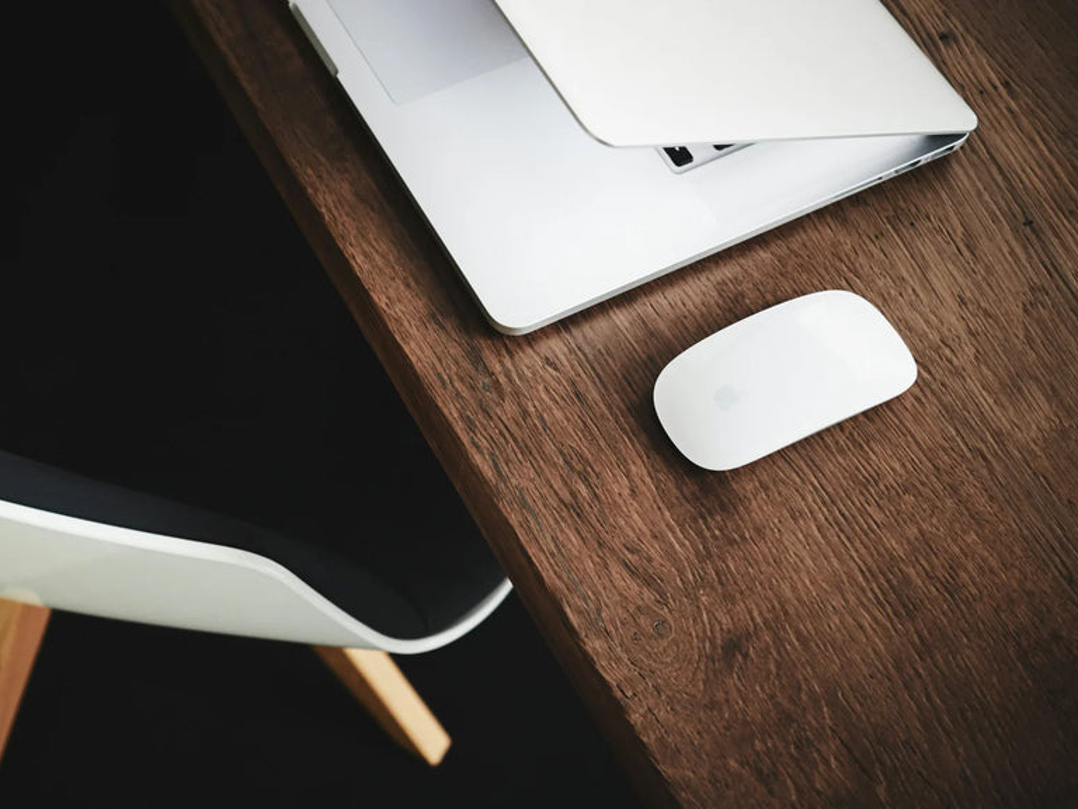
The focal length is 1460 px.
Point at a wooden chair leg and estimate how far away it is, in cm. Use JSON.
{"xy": [389, 698], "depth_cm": 103.9}
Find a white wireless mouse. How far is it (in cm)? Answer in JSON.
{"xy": [781, 379], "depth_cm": 64.9}
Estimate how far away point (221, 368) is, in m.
0.85
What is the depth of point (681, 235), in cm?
68.6
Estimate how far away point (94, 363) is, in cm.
84.7
